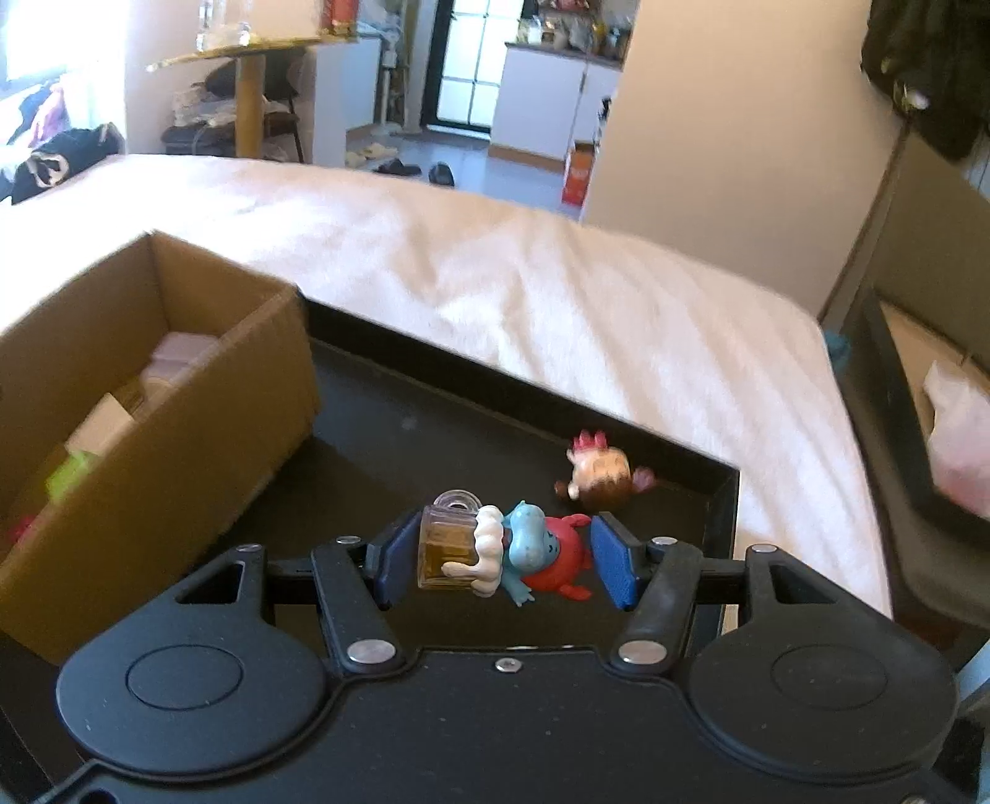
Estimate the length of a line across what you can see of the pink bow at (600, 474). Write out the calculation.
Actual size ≈ 3.7 cm
Opposite edges: (578, 502), (621, 450)
Apparent size = sqrt((621 - 578)^2 + (502 - 450)^2) = 67 px
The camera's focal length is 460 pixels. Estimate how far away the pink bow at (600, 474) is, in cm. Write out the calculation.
Distance from the camera = focal length * actual size / apparent size = 460 * 3.7 / 67 = 25.4 cm
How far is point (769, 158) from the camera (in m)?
1.142
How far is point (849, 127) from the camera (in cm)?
95.3
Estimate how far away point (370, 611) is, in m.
0.066
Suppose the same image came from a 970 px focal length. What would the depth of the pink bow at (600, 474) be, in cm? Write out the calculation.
Distance from the camera = focal length * actual size / apparent size = 970 * 3.7 / 67 = 53.6 cm
